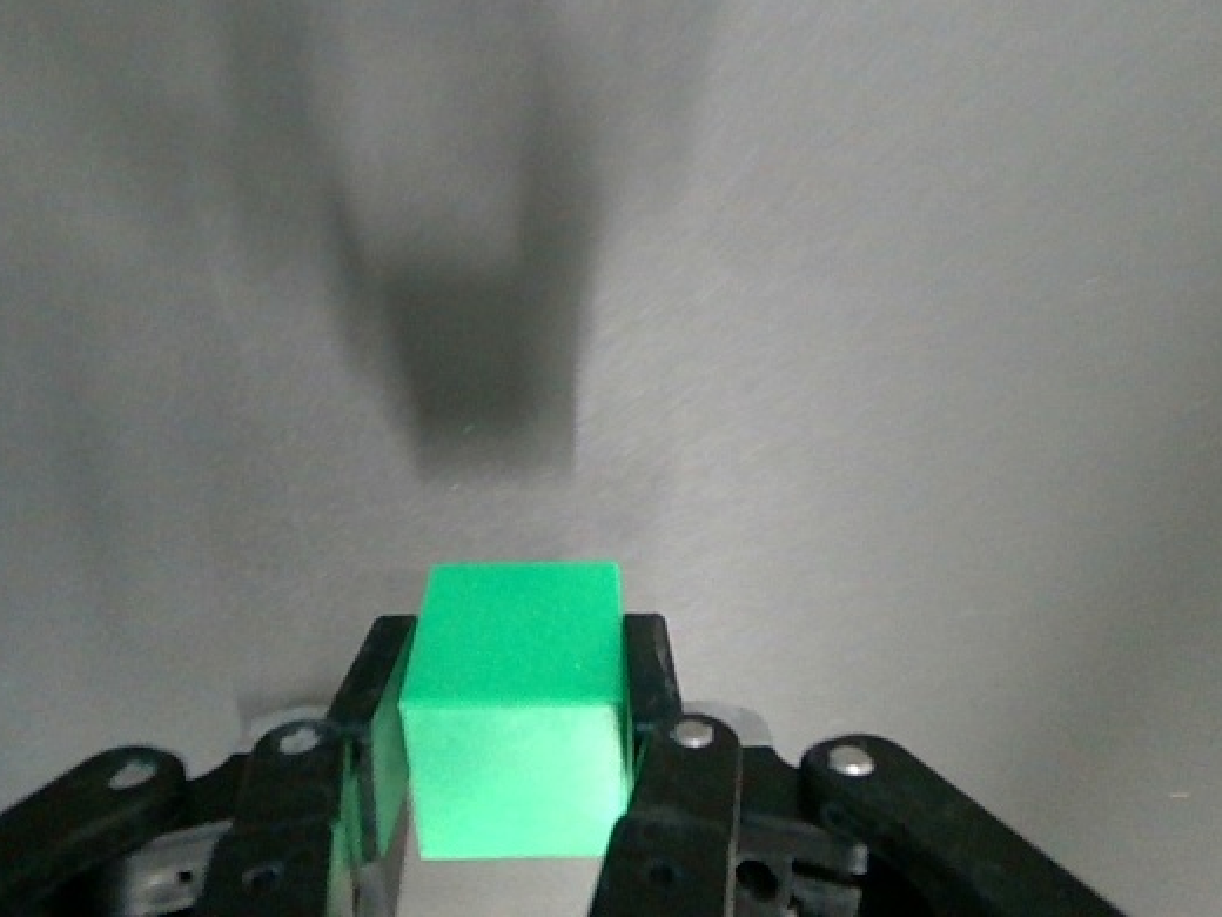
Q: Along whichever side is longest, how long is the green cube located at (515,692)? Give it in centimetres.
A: about 4.7 centimetres
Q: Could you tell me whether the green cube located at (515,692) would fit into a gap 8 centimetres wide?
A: yes
